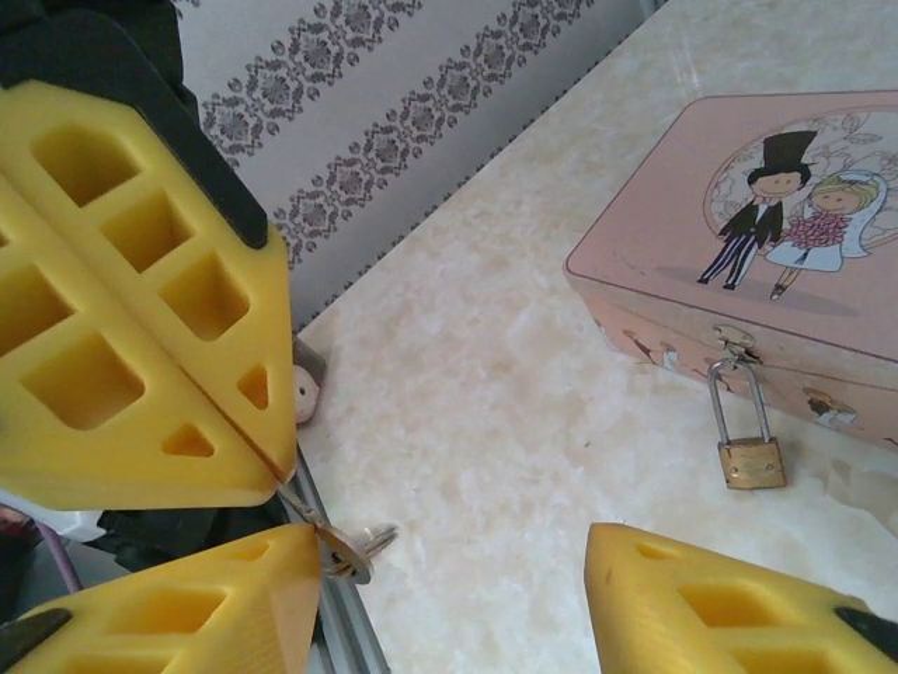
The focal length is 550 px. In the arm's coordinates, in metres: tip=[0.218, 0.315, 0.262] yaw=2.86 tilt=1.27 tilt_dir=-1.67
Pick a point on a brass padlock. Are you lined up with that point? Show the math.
Brass padlock: pixel (751, 461)
Spot straight below the gripper: below the image
Error right in the image ≈ 0.056 m
Error up in the image ≈ 0.121 m
Image right, in the arm's axes = (cos(yaw), sin(yaw)) = (cos(2.86), sin(2.86)) = (-0.961, 0.278)
Image up, in the arm's axes = (-sin(yaw), cos(yaw)) = (-0.278, -0.961)
Move = error right × image right + error up × image up = 0.056 × (-0.961, 0.278) + 0.121 × (-0.278, -0.961) = (-0.087, -0.101) m
Goal = tip + move = (0.218, 0.315) + (-0.087, -0.101) = (0.131, 0.214) m
Distance to move = √((-0.087)² + (-0.101)²) = 0.133 m
Lined up (within 0.02 m)? 0.133 ≥ 0.02, so no
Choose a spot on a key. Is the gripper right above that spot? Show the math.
Key: pixel (334, 545)
Spot straight below the gripper: below the image
Error right in the image ≈ -0.020 m
Error up in the image ≈ 0.002 m
Image right, in the arm's axes = (cos(yaw), sin(yaw)) = (cos(2.86), sin(2.86)) = (-0.961, 0.278)
Image up, in the arm's axes = (-sin(yaw), cos(yaw)) = (-0.278, -0.961)
Move = error right × image right + error up × image up = -0.020 × (-0.961, 0.278) + 0.002 × (-0.278, -0.961) = (0.019, -0.007) m
Goal = tip + move = (0.218, 0.315) + (0.019, -0.007) = (0.237, 0.308) m
Distance to move = √(0.019² + (-0.007)²) = 0.02025 m
Lined up (within 0.02 m)? 0.02025 ≥ 0.02, so no
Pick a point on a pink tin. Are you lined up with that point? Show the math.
Pink tin: pixel (758, 239)
Spot straight below the gripper: below the image
Error right in the image ≈ 0.103 m
Error up in the image ≈ 0.210 m
Image right, in the arm's axes = (cos(yaw), sin(yaw)) = (cos(2.86), sin(2.86)) = (-0.961, 0.278)
Image up, in the arm's axes = (-sin(yaw), cos(yaw)) = (-0.278, -0.961)
Move = error right × image right + error up × image up = 0.103 × (-0.961, 0.278) + 0.210 × (-0.278, -0.961) = (-0.157, -0.173) m
Goal = tip + move = (0.218, 0.315) + (-0.157, -0.173) = (0.061, 0.142) m
Distance to move = √((-0.157)² + (-0.173)²) = 0.234 m
Lined up (within 0.02 m)? 0.234 ≥ 0.02, so no
